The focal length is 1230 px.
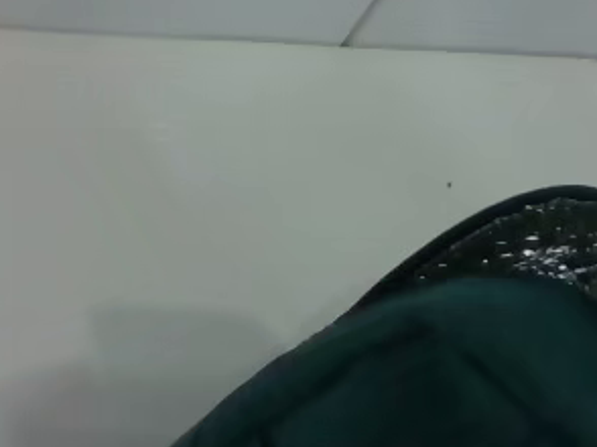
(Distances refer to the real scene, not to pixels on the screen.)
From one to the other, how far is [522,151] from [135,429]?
0.231 m

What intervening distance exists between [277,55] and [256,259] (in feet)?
0.323

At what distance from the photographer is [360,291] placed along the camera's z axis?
1.451ft

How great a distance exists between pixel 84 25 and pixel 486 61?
0.188 metres

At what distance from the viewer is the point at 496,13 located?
1.707ft

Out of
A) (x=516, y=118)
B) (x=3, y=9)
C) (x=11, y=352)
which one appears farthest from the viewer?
(x=516, y=118)

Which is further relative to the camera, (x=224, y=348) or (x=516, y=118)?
(x=516, y=118)

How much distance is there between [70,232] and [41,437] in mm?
73

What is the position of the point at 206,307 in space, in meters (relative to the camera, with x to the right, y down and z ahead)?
(-0.031, 0.028, 0.408)

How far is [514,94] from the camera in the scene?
0.542 m

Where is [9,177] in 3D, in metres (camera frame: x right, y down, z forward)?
(-0.093, -0.015, 0.401)

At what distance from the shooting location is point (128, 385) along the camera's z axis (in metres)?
0.379

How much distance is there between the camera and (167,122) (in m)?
0.443

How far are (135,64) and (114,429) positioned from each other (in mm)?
146

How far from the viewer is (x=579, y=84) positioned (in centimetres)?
56.9

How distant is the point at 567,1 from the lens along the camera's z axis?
1.737ft

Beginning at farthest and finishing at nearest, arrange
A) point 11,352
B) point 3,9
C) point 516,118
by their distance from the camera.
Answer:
point 516,118, point 3,9, point 11,352

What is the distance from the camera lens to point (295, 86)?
0.483 m

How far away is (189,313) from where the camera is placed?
1.324 ft

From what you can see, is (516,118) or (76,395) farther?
(516,118)

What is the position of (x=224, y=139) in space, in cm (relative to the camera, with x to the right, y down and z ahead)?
(-2.7, -3.1, 45.2)
